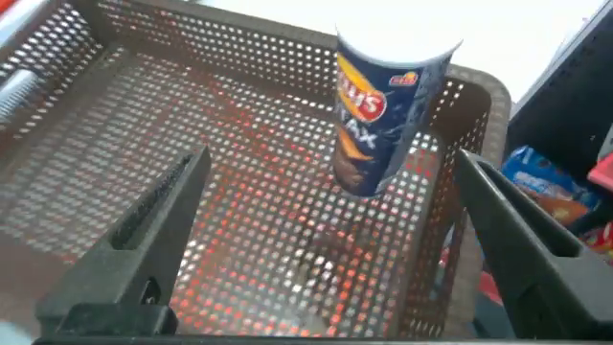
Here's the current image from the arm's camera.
- Which has the larger depth value, point x=412, y=18 or point x=68, y=259?
- I'd go with point x=68, y=259.
- Between point x=398, y=54 and point x=157, y=170, which is nearer the lens?
- Looks like point x=398, y=54.
- how far away is point x=157, y=170 from point x=398, y=54
- Estimated: 30.5 centimetres.
